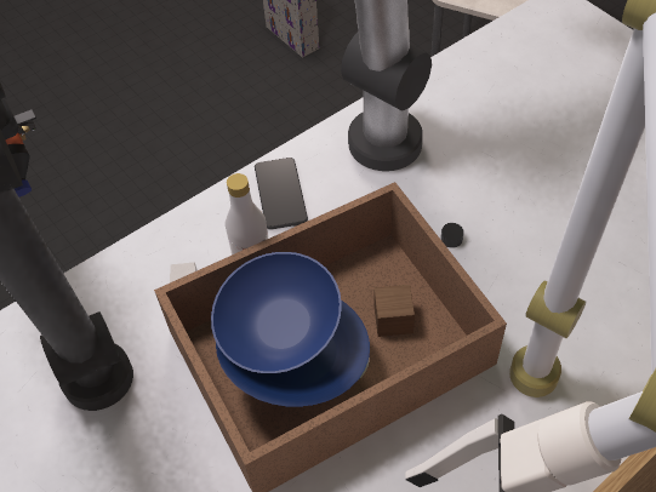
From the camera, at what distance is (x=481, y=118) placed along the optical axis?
5.102 ft

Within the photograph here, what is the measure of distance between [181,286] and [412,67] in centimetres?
49.4

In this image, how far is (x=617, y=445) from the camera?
641 mm

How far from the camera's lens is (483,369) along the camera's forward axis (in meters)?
1.24

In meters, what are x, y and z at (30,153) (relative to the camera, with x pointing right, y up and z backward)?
(-0.963, 0.302, -2.816)

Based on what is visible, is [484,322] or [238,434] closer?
[238,434]

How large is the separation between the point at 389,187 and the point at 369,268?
142 millimetres

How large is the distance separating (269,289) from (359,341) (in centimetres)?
15.1

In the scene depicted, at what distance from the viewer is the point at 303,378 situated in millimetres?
1163

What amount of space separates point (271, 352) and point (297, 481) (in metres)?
0.18

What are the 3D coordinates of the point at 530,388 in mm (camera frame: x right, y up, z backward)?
(292, -206, -1194)

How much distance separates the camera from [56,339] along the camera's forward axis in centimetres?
106.5

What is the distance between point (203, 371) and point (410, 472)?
1.344ft

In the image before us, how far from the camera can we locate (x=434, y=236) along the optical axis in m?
1.25

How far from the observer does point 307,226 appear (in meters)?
1.27

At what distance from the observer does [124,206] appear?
105.03 inches

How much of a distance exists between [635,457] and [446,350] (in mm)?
277

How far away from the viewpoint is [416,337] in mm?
1282

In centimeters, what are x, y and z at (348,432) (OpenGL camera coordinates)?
(2.8, -25.3, -114.7)
